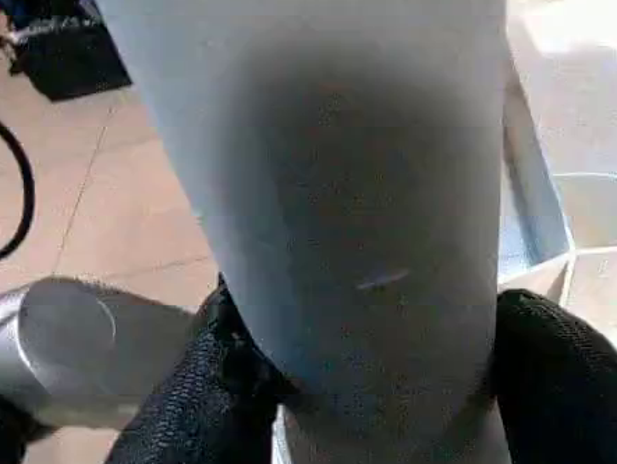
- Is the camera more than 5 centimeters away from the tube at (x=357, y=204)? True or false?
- True
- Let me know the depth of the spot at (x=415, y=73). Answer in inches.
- About 2.5 inches from the camera.
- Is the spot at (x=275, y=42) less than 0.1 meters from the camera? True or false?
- True
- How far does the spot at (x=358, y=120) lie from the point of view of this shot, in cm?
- 6.5 centimeters.
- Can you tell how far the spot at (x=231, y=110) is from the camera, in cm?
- Looks like 6.6 centimeters.
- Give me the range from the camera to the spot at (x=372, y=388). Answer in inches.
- Depth: 3.4 inches.
